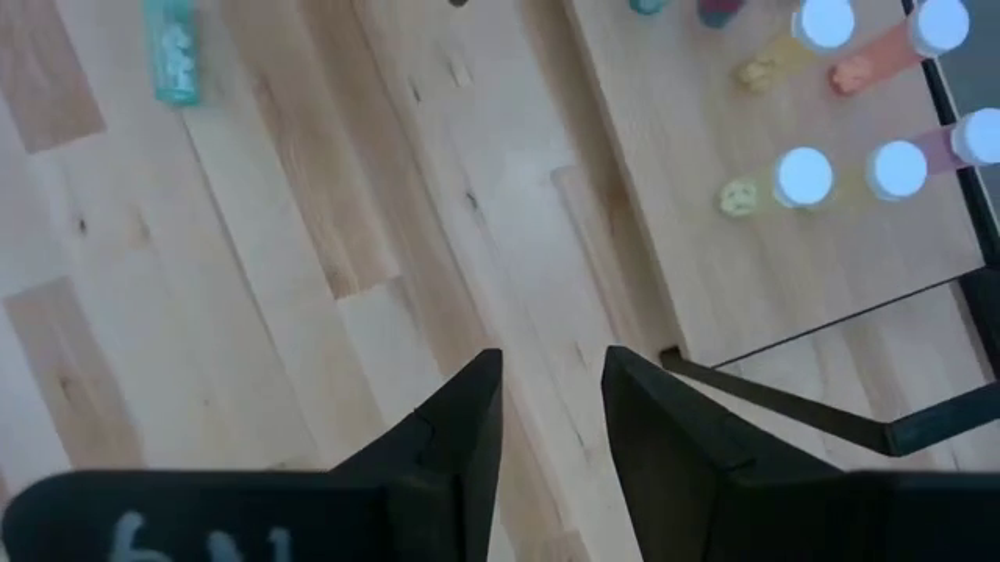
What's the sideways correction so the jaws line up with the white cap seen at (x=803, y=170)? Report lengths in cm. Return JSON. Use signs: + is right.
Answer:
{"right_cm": 13}
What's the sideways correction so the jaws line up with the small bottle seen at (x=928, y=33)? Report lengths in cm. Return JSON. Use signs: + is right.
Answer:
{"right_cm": 19}
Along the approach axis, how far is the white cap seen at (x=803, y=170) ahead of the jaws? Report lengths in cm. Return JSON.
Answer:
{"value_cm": 14}
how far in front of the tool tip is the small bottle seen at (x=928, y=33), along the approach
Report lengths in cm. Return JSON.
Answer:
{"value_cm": 17}
